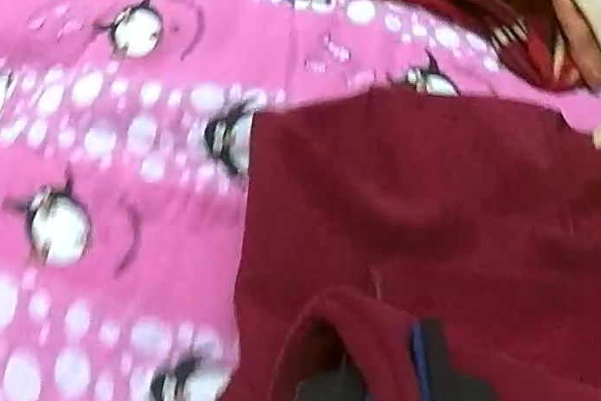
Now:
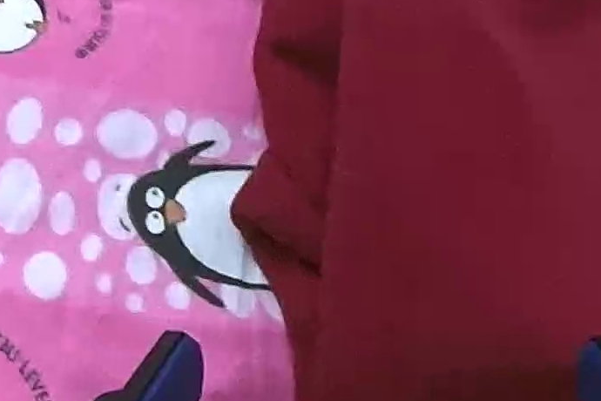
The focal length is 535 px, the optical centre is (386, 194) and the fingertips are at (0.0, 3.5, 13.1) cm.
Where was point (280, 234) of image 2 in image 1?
out of view
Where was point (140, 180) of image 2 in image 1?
[159, 373]
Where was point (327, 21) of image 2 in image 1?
[294, 273]
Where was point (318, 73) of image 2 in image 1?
[279, 312]
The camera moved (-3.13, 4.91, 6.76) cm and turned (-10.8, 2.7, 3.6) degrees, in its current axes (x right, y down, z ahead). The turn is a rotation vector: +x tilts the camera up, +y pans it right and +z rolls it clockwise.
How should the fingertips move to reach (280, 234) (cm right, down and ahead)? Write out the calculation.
Match in image 1: out of view, so can't triangulate
Depth by eye ≈ 14.7 cm
Right of the camera = (x − centre x) × depth ÷ focal length = (280 − 386) × 14.7 ÷ 535 = -2.9 cm
Down from the camera = (y − centre y) × depth ÷ focal length = (234 − 194) × 14.7 ÷ 535 = 1.1 cm
From the fingertips = (right, down, depth) − fingertips = (-2.9, 1.1, 14.7) − (0.0, 3.5, 13.1) = (-2.9, -2.4, 1.6) cm
Would closing now pinch that exact spot? no
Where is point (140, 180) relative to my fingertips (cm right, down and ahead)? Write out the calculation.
Match in image 1: (159, 373)
Lens distortion: too large to triangulate
Depth by eye ≈ 15.1 cm
Right of the camera ≈ -7.5 cm
Down from the camera ≈ -0.4 cm
From the fingertips = (right, down, depth) − fingertips = (-7.5, -0.4, 15.1) − (0.0, 3.5, 13.1) = (-7.5, -3.9, 2.0) cm
Would closing now pinch that exact spot? no
